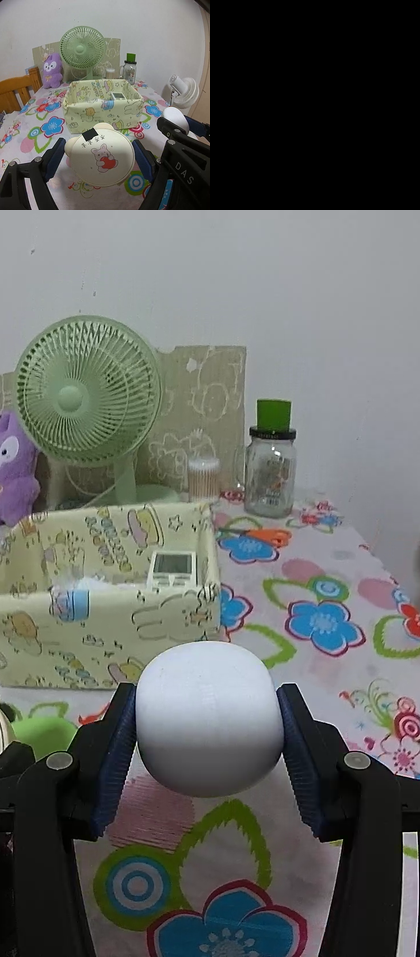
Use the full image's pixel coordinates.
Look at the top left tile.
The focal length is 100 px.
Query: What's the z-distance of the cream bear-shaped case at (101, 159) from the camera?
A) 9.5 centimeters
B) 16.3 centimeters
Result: A)
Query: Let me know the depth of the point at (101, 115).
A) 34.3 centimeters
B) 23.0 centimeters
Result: B)
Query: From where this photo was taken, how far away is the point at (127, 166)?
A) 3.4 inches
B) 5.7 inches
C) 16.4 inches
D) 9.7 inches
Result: A)
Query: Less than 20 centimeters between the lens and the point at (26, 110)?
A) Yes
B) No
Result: B)
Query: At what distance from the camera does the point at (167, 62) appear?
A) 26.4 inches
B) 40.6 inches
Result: A)
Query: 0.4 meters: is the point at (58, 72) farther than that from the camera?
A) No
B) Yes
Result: B)
